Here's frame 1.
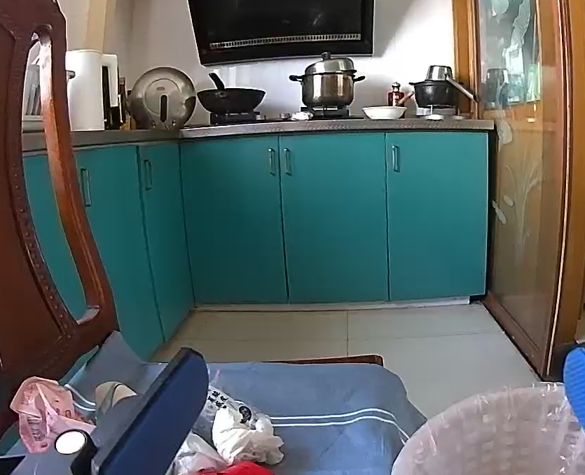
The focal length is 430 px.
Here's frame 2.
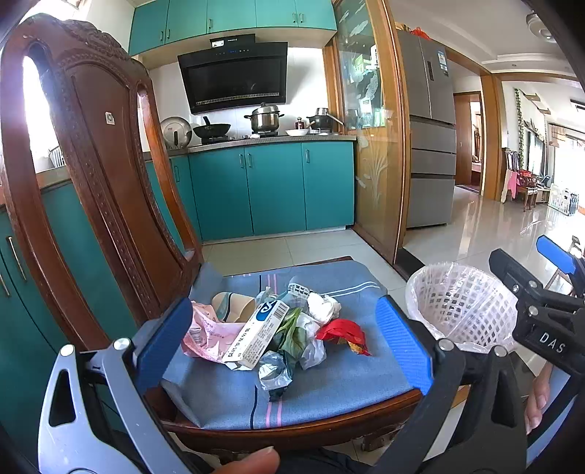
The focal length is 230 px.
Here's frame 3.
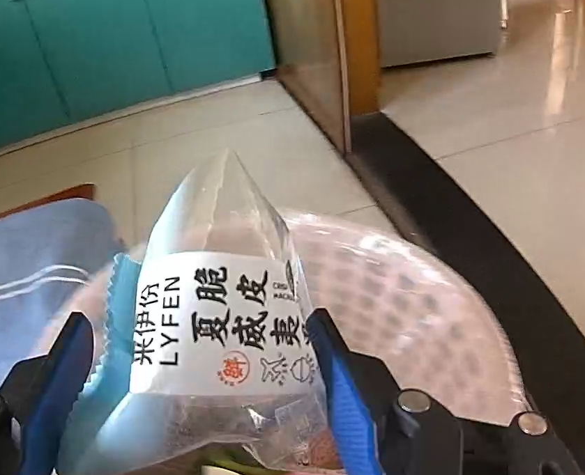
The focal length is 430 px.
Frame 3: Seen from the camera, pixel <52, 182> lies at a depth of 1.3 meters.
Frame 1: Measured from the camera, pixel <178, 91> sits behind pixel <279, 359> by 0.4 meters.
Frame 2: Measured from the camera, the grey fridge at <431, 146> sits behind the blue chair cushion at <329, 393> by 1.3 meters.
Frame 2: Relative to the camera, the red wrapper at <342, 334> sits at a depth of 0.3 meters.
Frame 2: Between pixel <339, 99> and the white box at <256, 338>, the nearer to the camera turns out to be the white box at <256, 338>.
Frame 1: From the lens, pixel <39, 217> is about 0.9 meters away.
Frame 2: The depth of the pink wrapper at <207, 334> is 0.3 meters.
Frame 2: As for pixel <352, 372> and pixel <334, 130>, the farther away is pixel <334, 130>.
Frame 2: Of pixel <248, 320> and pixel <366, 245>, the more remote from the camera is pixel <366, 245>.
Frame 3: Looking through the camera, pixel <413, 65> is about 1.7 meters away.
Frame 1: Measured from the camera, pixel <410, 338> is 1.5 meters away.
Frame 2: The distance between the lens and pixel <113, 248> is 0.2 meters.
